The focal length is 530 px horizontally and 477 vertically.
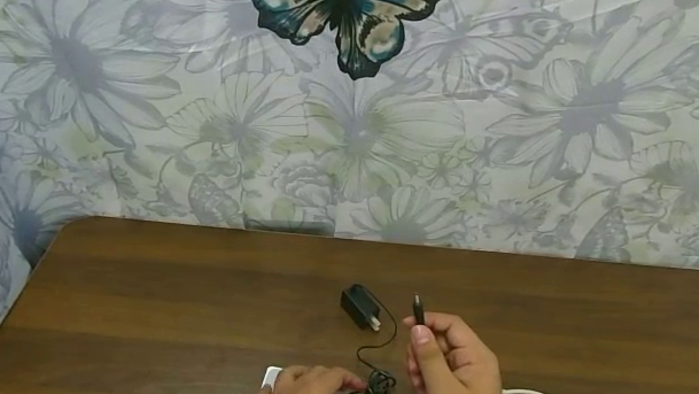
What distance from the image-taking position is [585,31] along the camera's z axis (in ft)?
1.760

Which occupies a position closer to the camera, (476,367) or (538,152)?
(476,367)

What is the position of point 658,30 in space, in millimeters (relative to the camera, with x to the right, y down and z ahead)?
(318, -191, 554)

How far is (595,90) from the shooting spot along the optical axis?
0.594 m

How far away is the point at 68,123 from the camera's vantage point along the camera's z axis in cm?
65.3

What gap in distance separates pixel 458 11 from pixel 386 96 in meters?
0.130

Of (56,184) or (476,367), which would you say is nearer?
(476,367)

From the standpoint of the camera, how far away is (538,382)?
646 millimetres

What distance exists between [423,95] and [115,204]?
480 mm

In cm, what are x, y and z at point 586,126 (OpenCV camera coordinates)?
(28.1, -9.3, 64.0)

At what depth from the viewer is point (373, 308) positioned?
684 millimetres

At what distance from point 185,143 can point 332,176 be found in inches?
8.05

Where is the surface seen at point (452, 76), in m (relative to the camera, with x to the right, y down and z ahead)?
(0.117, -0.153, 0.603)

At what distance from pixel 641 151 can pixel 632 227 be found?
147mm

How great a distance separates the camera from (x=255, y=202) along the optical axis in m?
0.790

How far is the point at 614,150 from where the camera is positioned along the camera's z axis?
67.4 centimetres

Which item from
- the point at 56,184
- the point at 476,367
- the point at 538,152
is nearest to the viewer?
the point at 476,367

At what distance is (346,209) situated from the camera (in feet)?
2.480

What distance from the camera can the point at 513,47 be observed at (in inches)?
22.27

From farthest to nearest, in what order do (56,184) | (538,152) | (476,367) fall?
(56,184), (538,152), (476,367)

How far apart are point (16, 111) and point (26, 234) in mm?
209

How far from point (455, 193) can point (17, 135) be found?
580 millimetres
